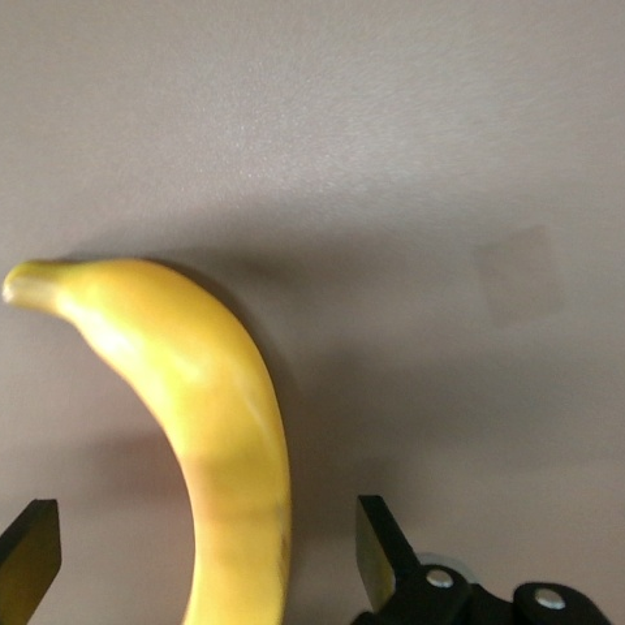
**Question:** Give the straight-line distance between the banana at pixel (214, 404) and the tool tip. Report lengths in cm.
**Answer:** 4.0 cm.

